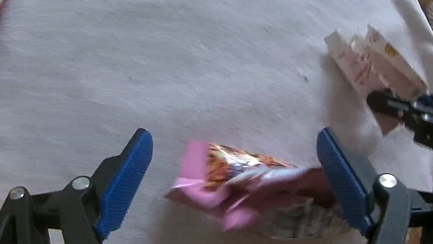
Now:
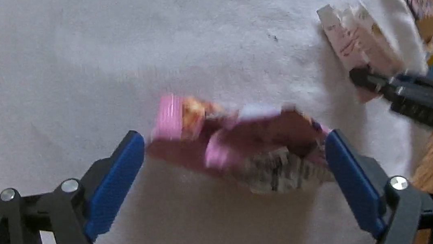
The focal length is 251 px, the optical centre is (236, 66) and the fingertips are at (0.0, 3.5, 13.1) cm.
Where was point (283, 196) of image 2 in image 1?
[302, 243]
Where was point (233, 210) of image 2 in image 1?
out of view
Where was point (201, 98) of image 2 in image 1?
[228, 140]
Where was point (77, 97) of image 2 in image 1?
[102, 134]
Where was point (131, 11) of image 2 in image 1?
[158, 48]
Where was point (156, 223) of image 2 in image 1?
out of view
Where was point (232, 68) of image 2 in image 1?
[261, 110]
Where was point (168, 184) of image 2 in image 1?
[189, 224]
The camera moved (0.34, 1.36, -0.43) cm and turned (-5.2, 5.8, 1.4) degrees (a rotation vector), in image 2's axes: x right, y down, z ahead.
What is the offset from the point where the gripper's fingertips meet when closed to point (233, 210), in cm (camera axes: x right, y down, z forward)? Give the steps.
Same point in image 1: out of view, so can't triangulate
Depth ≈ 16.5 cm
Right of the camera ≈ -0.2 cm
Down from the camera ≈ 10.7 cm
From the fingertips = (right, down, depth) - fingertips = (-0.2, 10.7, 16.5) - (0.0, 3.5, 13.1) = (-0.2, 7.2, 3.4) cm
Is that point where the fingertips would close? no
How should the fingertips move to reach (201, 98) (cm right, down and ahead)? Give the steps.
Same point in image 1: (228, 140)
Lens distortion: too large to triangulate
Depth ≈ 17.7 cm
Right of the camera = (x - centre x) · depth / focal length = (201 - 236) · 17.7 / 251 = -2.5 cm
Down from the camera = (y - centre y) · depth / focal length = (98 - 66) · 17.7 / 251 = 2.3 cm
From the fingertips = (right, down, depth) - fingertips = (-2.5, 2.3, 17.7) - (0.0, 3.5, 13.1) = (-2.5, -1.2, 4.6) cm
Is that point where the fingertips would close? no
